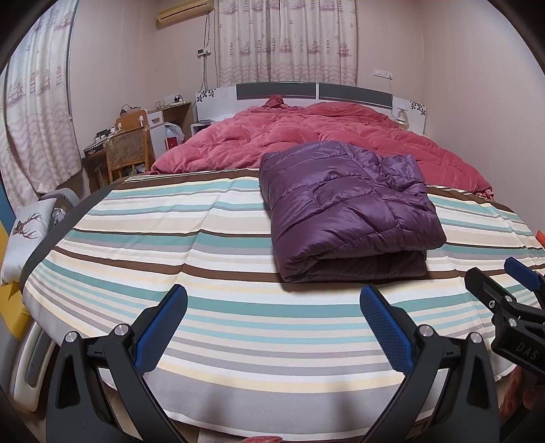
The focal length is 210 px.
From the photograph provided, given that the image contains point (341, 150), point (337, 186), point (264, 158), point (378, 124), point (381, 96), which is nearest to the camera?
point (337, 186)

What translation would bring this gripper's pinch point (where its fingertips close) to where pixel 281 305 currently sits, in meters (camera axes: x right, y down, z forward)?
(0.012, 0.058, 0.116)

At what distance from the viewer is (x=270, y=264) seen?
303 millimetres

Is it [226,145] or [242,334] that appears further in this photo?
[226,145]

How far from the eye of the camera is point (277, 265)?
0.912ft

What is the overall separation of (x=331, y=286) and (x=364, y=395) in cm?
15.0

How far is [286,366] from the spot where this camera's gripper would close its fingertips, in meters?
0.118

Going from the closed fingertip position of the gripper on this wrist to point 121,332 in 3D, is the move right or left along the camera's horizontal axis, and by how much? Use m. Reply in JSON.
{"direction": "left", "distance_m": 0.057}

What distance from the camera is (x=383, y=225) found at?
0.231 m

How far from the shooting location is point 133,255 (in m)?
0.335

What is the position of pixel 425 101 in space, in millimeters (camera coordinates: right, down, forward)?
(1955, -1625, 1757)

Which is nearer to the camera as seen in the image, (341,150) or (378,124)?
(341,150)

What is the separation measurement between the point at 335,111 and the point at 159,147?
1.756m

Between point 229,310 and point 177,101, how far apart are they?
2.787 metres

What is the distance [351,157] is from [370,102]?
2.258m

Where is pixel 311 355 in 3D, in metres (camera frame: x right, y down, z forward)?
(0.042, 0.133, 0.191)

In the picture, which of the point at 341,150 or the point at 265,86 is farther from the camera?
the point at 265,86

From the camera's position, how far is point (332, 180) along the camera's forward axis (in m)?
0.304

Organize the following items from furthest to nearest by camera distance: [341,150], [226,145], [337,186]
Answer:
[226,145], [341,150], [337,186]

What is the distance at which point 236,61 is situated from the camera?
1813mm

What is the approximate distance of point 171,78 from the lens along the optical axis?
196.6 cm

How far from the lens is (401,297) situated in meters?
0.232

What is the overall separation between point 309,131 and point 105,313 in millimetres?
1003

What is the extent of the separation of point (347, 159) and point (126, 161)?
1507 mm

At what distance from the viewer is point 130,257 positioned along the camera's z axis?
0.330 metres

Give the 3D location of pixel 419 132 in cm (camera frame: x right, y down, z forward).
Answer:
(185.0, -121.2, 196.0)

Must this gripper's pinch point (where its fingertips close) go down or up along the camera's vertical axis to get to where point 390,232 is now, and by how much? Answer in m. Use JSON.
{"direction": "up", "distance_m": 0.031}
